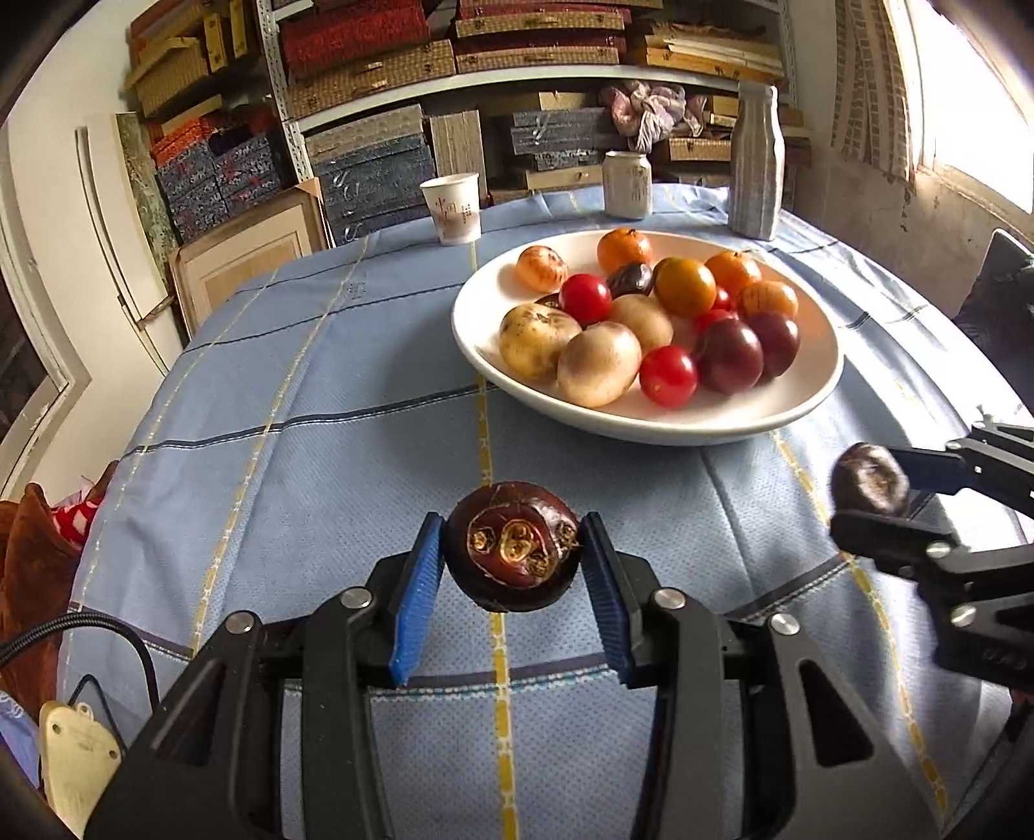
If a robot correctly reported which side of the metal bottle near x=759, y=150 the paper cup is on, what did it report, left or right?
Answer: left
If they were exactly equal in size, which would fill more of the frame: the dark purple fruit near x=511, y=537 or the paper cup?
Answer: the dark purple fruit
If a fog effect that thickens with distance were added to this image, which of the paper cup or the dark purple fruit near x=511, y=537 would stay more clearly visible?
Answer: the dark purple fruit
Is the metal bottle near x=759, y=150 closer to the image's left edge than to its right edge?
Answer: no
